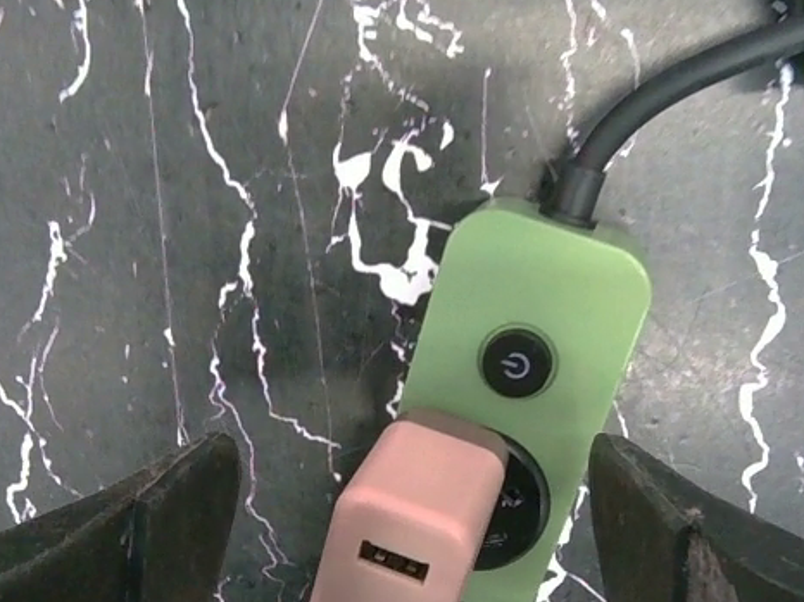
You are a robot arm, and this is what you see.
Query: Someone directly in front of the camera, looking back at it, wants to face the green power strip. Should they turn right or left?
Result: left
Query: Would rotating the camera to the left push the green power strip further from the centre of view?
Result: yes
